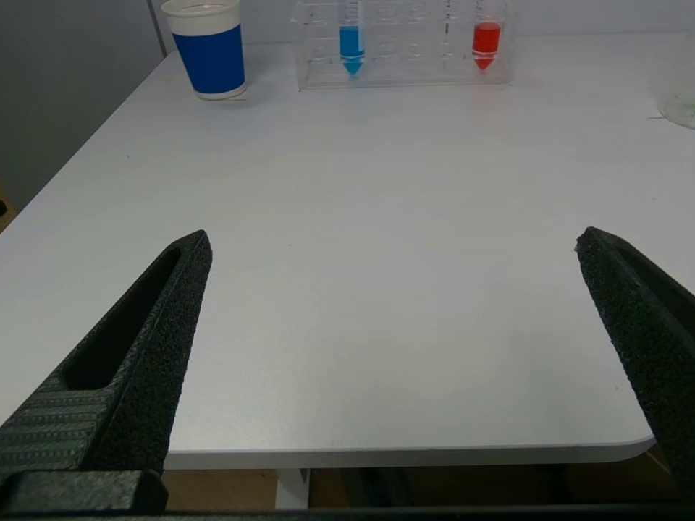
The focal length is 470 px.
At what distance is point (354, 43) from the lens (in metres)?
0.538

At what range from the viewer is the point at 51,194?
39.9 centimetres

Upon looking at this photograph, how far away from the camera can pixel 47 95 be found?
83.0 centimetres

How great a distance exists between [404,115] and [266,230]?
216 millimetres

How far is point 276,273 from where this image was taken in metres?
0.308

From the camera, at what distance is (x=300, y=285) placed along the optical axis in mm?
299

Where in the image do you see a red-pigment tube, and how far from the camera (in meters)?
(487,36), 0.491 meters

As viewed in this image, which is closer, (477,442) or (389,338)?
(477,442)

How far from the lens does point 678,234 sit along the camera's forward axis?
12.19 inches

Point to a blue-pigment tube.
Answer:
(351, 39)

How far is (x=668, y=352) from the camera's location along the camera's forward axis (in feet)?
0.274

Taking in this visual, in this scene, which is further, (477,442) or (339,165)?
(339,165)

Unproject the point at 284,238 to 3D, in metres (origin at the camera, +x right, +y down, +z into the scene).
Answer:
(-0.044, -0.016, 0.335)

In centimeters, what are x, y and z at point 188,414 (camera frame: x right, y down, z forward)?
(-7.9, 7.7, 23.7)

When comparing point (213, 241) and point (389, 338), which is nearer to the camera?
point (389, 338)

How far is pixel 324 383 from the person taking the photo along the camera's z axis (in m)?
0.245

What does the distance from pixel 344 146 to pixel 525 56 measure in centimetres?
31.7

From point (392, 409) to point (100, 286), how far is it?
0.208m

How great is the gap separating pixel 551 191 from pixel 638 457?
198mm
